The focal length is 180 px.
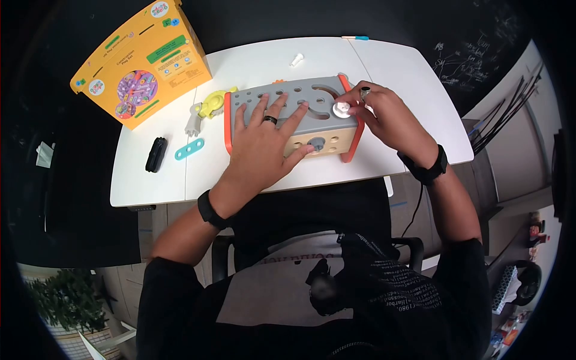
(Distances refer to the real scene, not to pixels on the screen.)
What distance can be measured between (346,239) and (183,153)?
486 millimetres

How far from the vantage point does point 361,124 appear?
0.30 metres

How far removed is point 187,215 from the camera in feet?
0.88

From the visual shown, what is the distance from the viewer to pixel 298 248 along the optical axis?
0.33 m

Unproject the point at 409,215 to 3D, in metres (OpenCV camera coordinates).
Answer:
(0.840, 0.266, 1.025)

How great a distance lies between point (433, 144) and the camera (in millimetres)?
207

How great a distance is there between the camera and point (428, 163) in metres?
0.20

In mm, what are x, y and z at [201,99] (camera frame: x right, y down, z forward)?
(-284, -259, 540)

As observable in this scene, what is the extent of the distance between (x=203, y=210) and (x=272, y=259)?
154 millimetres

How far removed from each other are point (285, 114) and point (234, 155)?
0.11 m

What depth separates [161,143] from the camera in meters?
0.49

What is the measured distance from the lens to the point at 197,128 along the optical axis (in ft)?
1.60

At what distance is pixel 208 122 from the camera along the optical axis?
0.50 meters

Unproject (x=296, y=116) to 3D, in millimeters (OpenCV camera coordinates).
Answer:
(18, -98, 292)

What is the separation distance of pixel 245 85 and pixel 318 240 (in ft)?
1.65

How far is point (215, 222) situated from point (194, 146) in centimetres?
30.7

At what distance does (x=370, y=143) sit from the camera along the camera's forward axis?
0.43 m

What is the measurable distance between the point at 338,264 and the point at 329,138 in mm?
219
